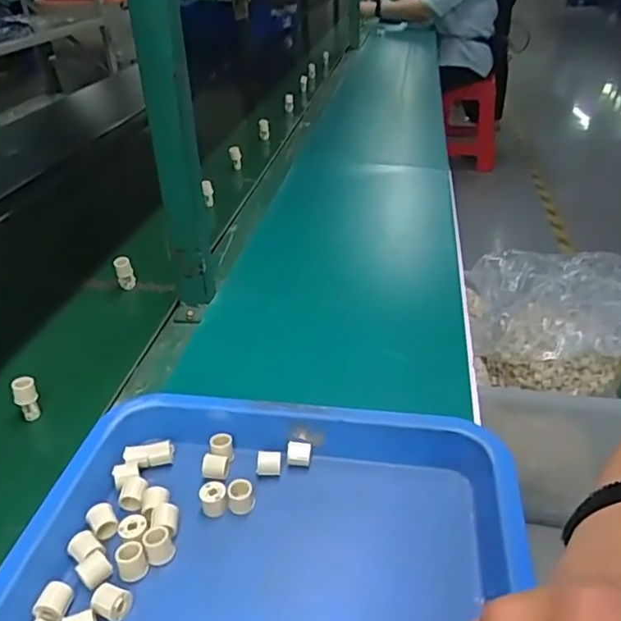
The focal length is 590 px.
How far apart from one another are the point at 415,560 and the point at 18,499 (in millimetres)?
341

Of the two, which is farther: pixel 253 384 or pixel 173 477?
pixel 253 384

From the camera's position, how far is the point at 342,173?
3.585 ft

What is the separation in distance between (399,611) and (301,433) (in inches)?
6.40

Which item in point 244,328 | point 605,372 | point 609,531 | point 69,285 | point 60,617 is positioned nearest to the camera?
point 609,531

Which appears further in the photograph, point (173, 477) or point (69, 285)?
point (69, 285)

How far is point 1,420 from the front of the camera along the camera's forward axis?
551 mm

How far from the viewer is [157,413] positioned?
0.516m

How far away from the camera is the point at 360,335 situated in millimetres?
1057

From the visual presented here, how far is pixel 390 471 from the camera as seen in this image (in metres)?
0.494

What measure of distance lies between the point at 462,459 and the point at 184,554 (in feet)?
0.749

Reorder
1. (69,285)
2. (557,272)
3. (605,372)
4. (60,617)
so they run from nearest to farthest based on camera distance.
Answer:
1. (60,617)
2. (69,285)
3. (605,372)
4. (557,272)

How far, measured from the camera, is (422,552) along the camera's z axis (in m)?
0.431

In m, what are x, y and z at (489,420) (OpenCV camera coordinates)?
(0.383, 0.236, 1.263)

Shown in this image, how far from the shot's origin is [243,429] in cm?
51.0

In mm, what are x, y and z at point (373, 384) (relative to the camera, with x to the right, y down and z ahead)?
(114, 133, 1064)

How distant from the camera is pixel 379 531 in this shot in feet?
1.462

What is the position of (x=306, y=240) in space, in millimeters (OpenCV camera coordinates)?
(-7, -121, 1023)

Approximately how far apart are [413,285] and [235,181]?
1.360 ft

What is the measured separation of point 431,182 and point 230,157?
1.314 feet

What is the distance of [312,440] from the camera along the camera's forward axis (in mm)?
503

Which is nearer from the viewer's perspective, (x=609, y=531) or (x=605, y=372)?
(x=609, y=531)

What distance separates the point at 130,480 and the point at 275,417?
126 mm
